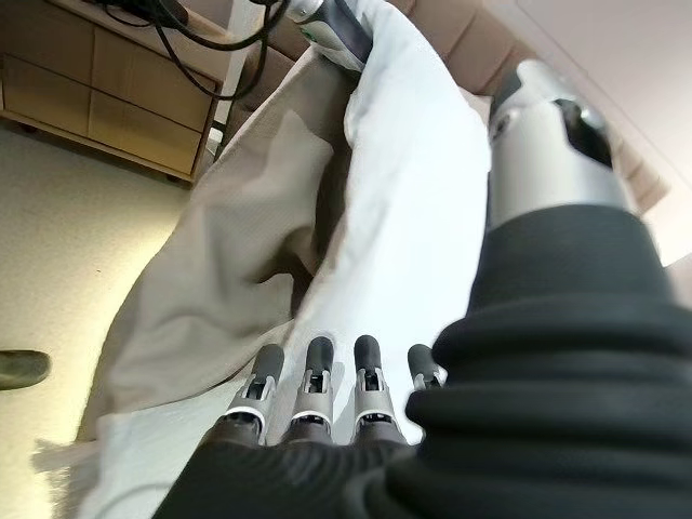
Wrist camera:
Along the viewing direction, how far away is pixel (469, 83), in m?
1.167 m

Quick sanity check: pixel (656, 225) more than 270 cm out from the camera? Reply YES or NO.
NO

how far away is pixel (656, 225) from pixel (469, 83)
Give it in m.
1.562 m

